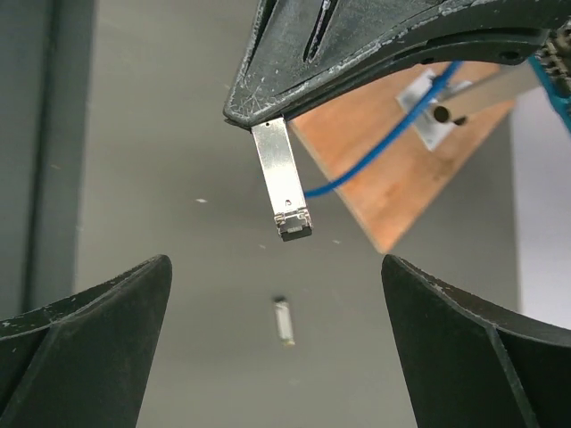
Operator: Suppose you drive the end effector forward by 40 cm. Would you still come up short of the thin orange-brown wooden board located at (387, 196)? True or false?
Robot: False.
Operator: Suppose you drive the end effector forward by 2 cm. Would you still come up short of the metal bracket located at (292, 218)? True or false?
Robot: False.
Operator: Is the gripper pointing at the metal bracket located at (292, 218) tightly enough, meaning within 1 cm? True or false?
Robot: False.
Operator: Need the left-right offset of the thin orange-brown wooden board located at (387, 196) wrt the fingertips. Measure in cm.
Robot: 15.0 cm right.
